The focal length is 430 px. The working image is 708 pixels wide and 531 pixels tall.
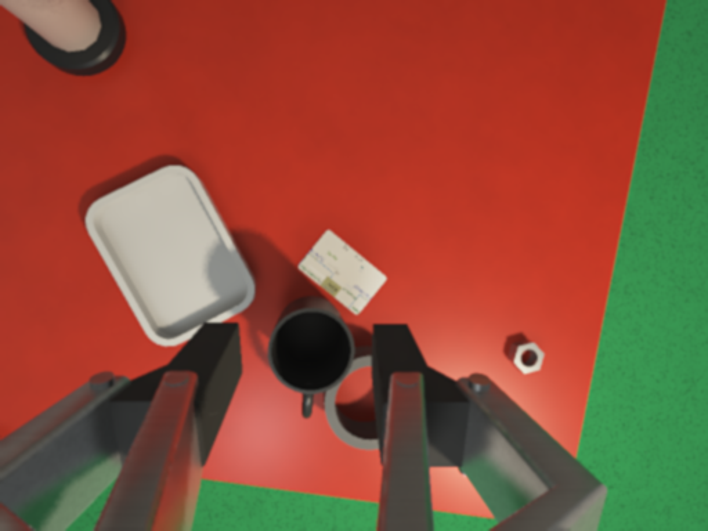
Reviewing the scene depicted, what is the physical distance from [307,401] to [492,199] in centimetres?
30.4

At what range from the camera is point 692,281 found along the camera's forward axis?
144.1 centimetres

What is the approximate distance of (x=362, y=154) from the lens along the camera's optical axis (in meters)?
0.480

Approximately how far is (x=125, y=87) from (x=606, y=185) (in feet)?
1.806

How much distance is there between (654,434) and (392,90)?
5.097ft

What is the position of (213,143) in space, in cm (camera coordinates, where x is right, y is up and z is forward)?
(-15.0, 13.1, 46.3)

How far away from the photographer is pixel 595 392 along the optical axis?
55.59 inches

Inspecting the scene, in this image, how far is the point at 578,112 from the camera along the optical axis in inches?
19.95

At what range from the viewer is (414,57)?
48.4 cm

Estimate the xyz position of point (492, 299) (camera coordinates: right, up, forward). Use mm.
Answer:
(161, -39, 500)

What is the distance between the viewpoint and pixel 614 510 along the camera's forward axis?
1429 millimetres

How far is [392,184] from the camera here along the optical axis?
485 millimetres

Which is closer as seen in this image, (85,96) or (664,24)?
(85,96)

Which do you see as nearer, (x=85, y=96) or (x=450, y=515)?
(x=85, y=96)

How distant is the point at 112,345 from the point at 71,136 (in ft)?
0.727

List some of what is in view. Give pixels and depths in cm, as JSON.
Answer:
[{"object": "tray", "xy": [170, 255], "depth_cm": 45.8}, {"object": "nut", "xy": [533, 360], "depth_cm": 49.8}, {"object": "card", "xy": [342, 271], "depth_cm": 48.0}, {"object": "mug", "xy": [310, 349], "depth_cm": 47.5}]

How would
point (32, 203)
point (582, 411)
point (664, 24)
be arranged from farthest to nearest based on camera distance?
1. point (664, 24)
2. point (582, 411)
3. point (32, 203)

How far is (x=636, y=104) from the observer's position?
51.4cm
